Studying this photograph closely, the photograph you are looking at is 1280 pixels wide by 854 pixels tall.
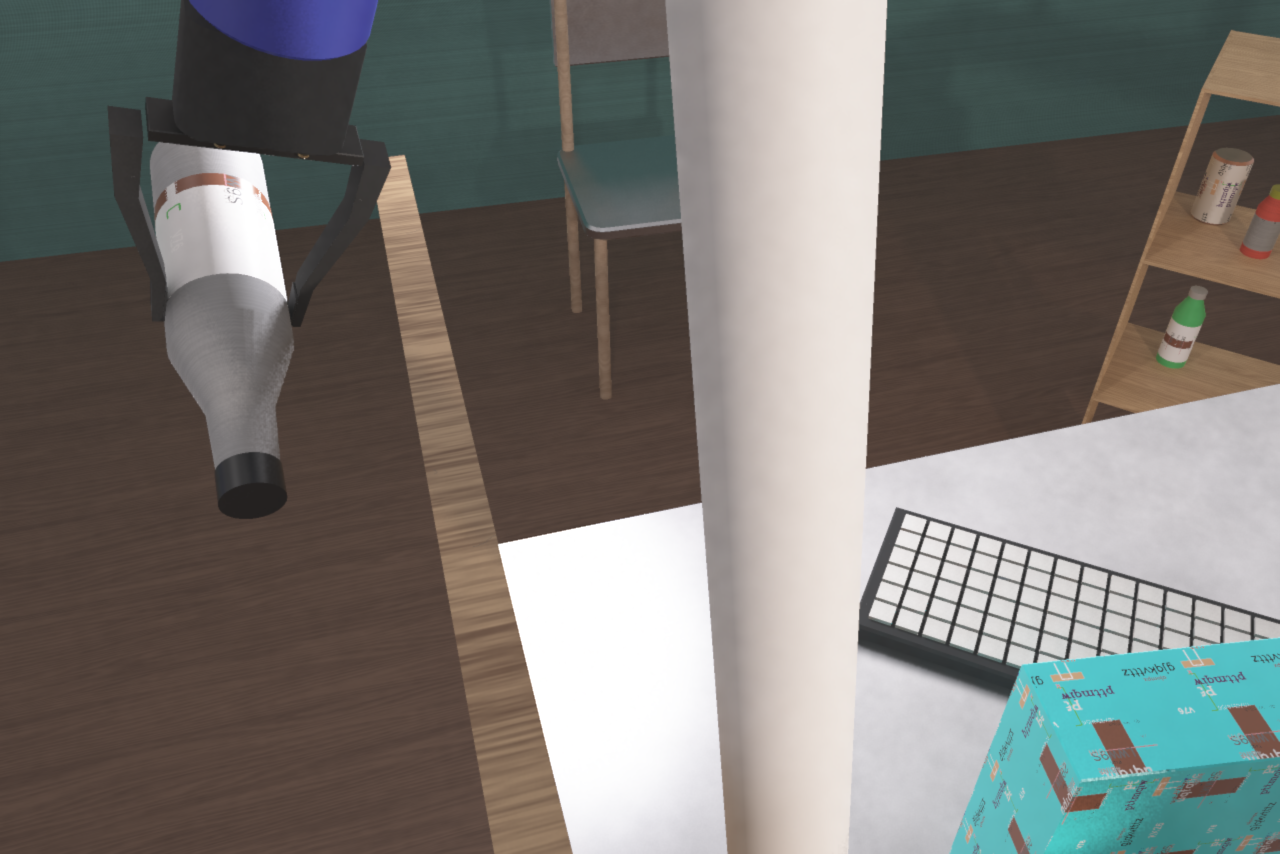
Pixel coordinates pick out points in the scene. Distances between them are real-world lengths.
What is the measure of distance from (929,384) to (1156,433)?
1600mm

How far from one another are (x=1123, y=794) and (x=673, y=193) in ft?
6.38

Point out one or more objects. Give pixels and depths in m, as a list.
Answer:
- bottle [226, 313]: 0.490 m

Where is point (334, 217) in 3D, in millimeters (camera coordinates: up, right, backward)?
(104, -151, -502)

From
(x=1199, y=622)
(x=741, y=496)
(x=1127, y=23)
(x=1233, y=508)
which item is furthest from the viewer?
(x=1127, y=23)

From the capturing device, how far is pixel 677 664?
0.71 m

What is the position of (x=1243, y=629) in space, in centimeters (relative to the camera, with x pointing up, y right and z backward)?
(-14.1, 41.9, -70.5)

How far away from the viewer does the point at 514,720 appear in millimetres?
300

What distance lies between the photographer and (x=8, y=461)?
227.3 cm

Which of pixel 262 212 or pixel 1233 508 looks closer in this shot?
pixel 262 212

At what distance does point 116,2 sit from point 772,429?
293.6 cm

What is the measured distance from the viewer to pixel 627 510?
7.032 ft

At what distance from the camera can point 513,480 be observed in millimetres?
2216

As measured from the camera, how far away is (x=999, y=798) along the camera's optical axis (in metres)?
0.50

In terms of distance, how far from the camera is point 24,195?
2.83 meters

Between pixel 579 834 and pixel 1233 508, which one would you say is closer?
pixel 579 834

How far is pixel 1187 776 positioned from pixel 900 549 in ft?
1.13

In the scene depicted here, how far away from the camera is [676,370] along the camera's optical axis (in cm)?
251.6
